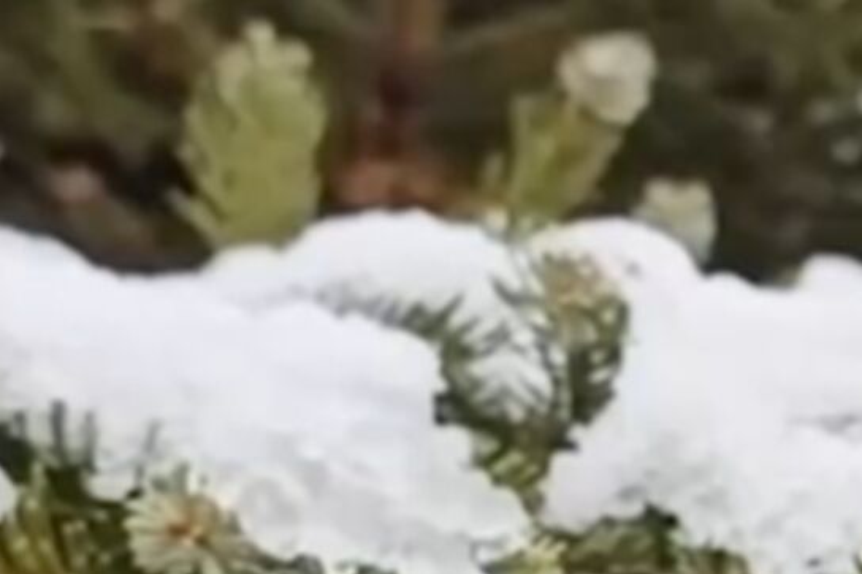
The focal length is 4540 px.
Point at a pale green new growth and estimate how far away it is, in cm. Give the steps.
Location: (254, 143)
Endpoints: (238, 244), (268, 27)
Size in the image = √((268 - 238)² + (244 - 27)²) = 219 px
Real size ≈ 4.3 cm
Distance from the camera = focal length · real size / size in the image = 4540 · 4.3 / 219 = 89.1 cm
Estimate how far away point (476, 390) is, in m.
0.777
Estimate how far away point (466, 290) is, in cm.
78.6
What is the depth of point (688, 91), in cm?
103.4
